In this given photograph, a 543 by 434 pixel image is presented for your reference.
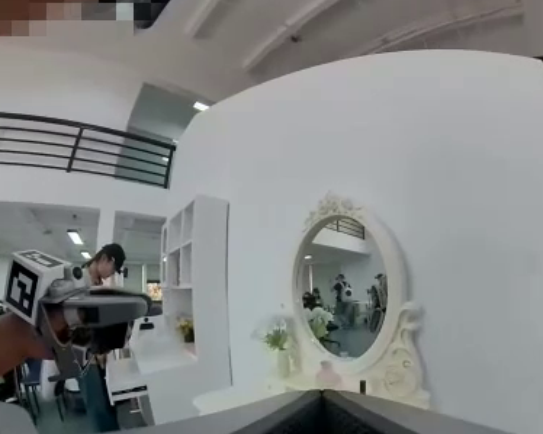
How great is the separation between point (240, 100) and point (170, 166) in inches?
89.07

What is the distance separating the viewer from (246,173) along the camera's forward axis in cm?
161.0

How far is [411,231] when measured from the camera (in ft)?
2.069

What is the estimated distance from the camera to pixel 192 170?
2735 mm

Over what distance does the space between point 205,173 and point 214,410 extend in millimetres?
2063

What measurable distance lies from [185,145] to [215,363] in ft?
9.846

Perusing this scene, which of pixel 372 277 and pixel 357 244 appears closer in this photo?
pixel 372 277

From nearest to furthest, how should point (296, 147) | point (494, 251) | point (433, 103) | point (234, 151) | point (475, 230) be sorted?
point (494, 251) → point (475, 230) → point (433, 103) → point (296, 147) → point (234, 151)

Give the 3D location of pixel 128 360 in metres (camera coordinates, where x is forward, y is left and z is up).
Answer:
(1.380, 1.176, -1.007)

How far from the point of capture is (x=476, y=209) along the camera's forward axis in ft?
1.609

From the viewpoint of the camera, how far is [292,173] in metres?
1.194

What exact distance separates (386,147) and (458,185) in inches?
12.43

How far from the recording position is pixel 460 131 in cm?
58.6

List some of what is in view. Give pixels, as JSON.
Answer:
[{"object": "mirror", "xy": [346, 288]}]

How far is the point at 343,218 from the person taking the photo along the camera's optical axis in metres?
0.846

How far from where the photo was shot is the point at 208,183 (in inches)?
86.23

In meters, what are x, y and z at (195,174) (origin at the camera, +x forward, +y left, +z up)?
(2.601, 0.866, 0.492)

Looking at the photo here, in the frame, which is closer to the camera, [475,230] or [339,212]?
[475,230]
